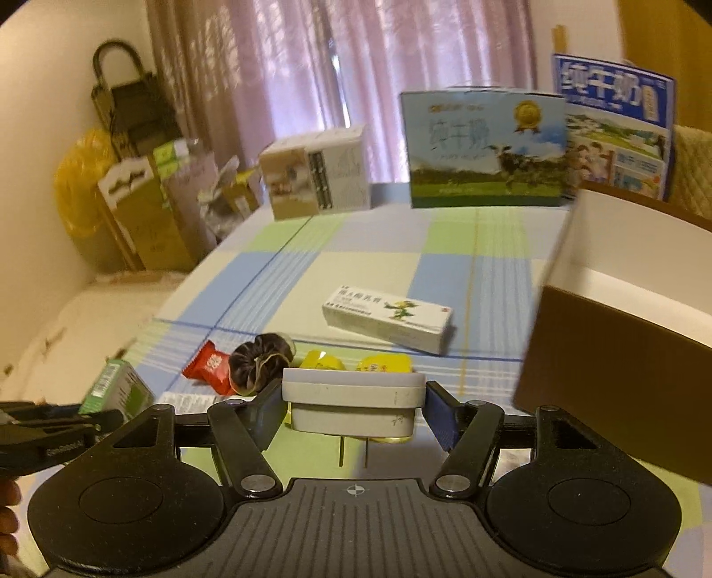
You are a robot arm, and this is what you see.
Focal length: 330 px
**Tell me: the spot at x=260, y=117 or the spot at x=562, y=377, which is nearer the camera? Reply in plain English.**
Between the spot at x=260, y=117 and the spot at x=562, y=377, the one that comes first in depth is the spot at x=562, y=377.

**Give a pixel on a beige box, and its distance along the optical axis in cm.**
x=318, y=176, 53.5 centimetres

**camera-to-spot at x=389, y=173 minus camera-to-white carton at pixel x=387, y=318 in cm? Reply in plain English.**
The front-to-back separation from the white carton at pixel x=387, y=318 back to the spot at x=389, y=173 is 116.0 centimetres.

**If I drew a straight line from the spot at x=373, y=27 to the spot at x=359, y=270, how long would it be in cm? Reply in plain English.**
In the real scene, the spot at x=373, y=27 and the spot at x=359, y=270 are separated by 128.2 centimetres, point to point.

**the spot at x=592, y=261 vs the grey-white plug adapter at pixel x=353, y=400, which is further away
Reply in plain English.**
Of the spot at x=592, y=261 and the grey-white plug adapter at pixel x=353, y=400, the more remote from the camera is the spot at x=592, y=261.

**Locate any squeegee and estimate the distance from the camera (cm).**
I don't see any squeegee in this image.

